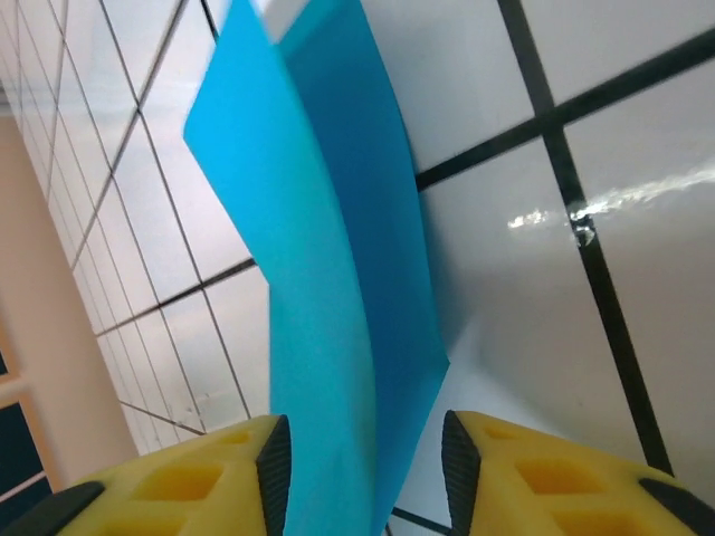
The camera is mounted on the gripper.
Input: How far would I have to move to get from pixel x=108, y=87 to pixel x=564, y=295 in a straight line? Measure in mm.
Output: Approximately 283 mm.
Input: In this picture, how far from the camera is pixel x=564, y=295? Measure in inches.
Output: It's about 3.4 in away.
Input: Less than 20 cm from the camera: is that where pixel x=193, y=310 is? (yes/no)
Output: No.
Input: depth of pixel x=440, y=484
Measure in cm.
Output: Looks like 13.0 cm.
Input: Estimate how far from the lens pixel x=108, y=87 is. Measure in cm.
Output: That's 26.1 cm.
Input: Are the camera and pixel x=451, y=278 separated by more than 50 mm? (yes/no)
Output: Yes.
